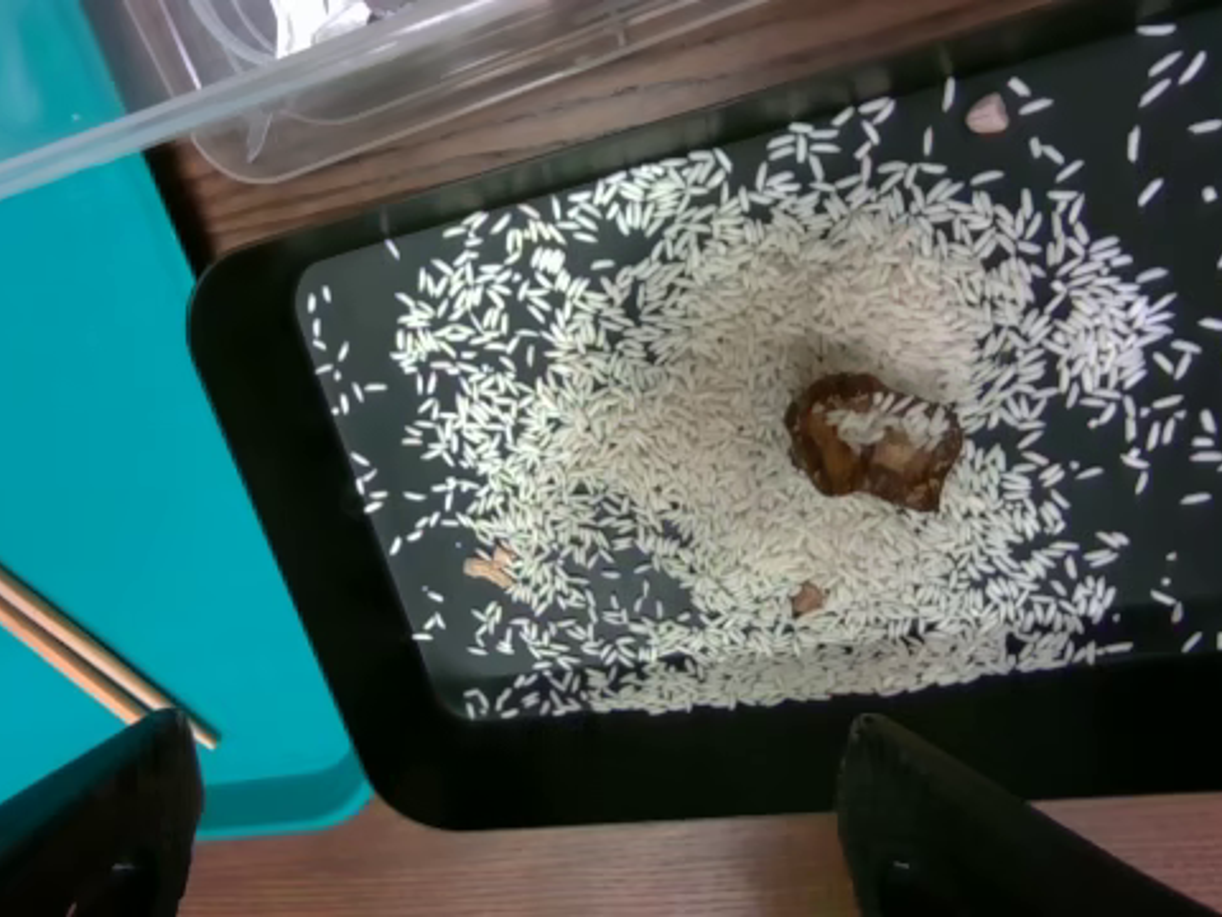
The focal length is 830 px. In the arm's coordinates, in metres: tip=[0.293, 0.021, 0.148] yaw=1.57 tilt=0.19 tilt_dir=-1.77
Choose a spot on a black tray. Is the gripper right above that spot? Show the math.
Black tray: at (1187, 724)
Going straight down, the gripper lands at: (619, 377)
Gap right in the image ≈ 0.159 m
Gap up in the image ≈ -0.082 m
Image right, in the arm's axes = (cos(yaw), sin(yaw)) = (cos(1.57), sin(1.57)) = (0.001, 1.000)
Image up, in the arm's axes = (-sin(yaw), cos(yaw)) = (-1.000, 0.001)
Move = gap right × image right + gap up × image up = 0.159 × (0.001, 1.000) + (-0.082) × (-1.000, 0.001) = (0.082, 0.159) m
Target = tip + move = (0.293, 0.021) + (0.082, 0.159) = (0.375, 0.180) m
Length of the move = √(0.082² + 0.159²) = 0.179 m
Lined up (within 0.02 m)? 0.179 ≥ 0.02, so no
